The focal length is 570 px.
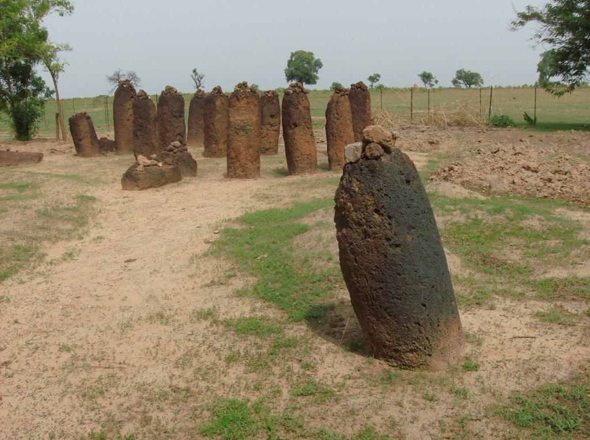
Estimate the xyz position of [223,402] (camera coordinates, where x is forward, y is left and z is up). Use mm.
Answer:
(3963, 492, -1259)

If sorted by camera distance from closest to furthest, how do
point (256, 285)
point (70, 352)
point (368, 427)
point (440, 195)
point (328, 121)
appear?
1. point (368, 427)
2. point (70, 352)
3. point (256, 285)
4. point (440, 195)
5. point (328, 121)

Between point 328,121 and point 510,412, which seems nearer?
point 510,412

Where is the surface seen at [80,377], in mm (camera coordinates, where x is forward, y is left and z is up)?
(4477, 1672, -1229)

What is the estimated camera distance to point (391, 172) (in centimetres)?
424

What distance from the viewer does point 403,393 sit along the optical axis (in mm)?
3955

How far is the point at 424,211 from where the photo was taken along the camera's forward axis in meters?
4.31

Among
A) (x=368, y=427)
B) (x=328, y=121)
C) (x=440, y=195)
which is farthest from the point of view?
(x=328, y=121)

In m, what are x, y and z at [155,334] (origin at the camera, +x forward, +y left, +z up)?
(5.18, 1.26, -1.04)

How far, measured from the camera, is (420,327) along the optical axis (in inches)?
164

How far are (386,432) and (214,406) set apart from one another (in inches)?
46.2

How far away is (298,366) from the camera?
4441 mm

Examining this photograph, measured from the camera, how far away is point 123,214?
10.2 m

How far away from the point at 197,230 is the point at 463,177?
5.22 meters

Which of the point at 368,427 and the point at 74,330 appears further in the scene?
the point at 74,330

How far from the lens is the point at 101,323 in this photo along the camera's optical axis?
5.52 metres

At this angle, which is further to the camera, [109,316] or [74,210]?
[74,210]

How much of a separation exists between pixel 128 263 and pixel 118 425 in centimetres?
376

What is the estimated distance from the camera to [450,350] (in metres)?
4.28

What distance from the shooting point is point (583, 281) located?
5.80m

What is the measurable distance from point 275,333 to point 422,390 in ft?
4.95

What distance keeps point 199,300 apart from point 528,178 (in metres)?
6.93

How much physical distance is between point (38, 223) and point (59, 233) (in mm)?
466
